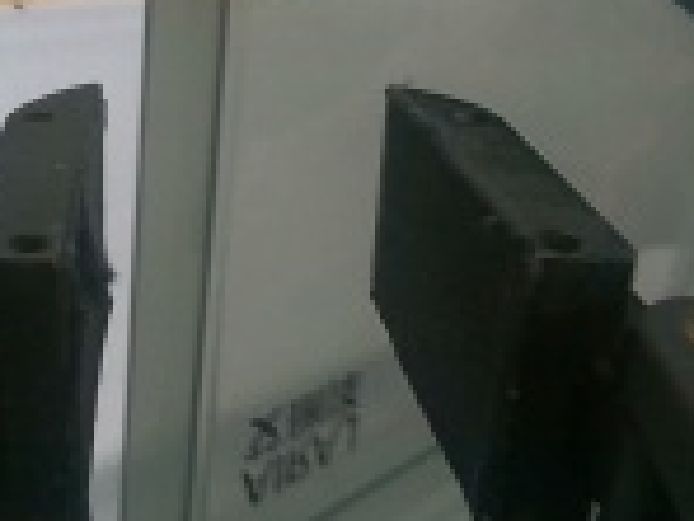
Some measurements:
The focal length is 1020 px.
Work out how far the upright lid at (461, 68) is from the camera's viewpoint. Report lengths in centimetres. No need to be exact. Write numbers in words.
seventeen centimetres

Which is at a greater distance from the camera, the spot at pixel (302, 218) or the spot at pixel (11, 237)?
the spot at pixel (302, 218)

Work out whether the spot at pixel (550, 39) or the spot at pixel (349, 316) is the more distant one.
the spot at pixel (550, 39)

Need depth of the spot at pixel (7, 218) from the camera. Report lengths in centimetres. No need to be exact. Write numbers in words.
eight centimetres

